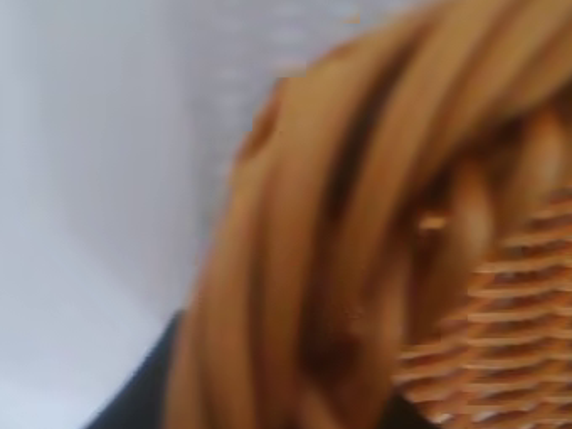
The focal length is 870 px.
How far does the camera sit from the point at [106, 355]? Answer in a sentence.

The camera sees the point at [106, 355] at a depth of 204mm.

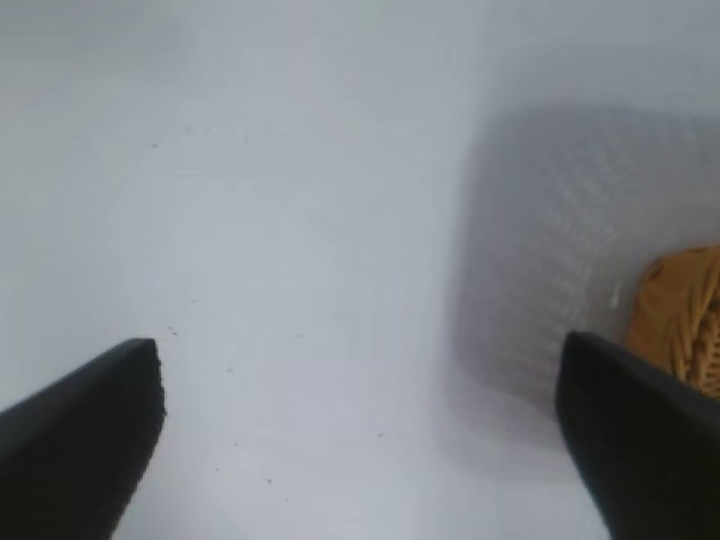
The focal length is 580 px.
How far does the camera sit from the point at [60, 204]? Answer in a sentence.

The camera sees the point at [60, 204] at a depth of 276mm.

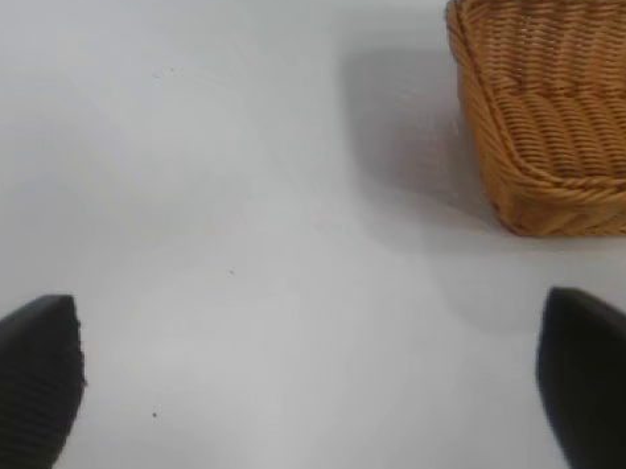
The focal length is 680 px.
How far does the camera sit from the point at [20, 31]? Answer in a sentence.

The camera sees the point at [20, 31] at a depth of 544mm.

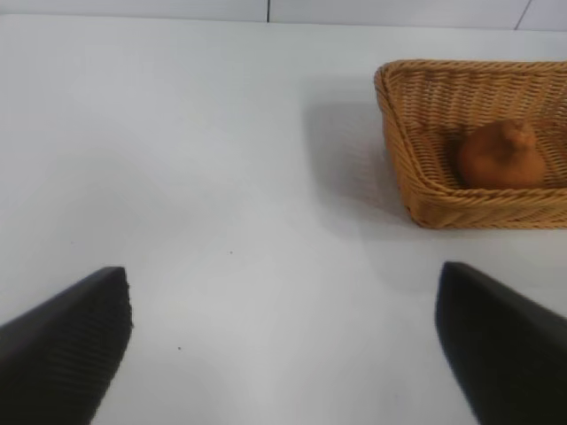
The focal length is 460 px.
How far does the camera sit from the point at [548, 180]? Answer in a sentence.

The camera sees the point at [548, 180] at a depth of 503mm.

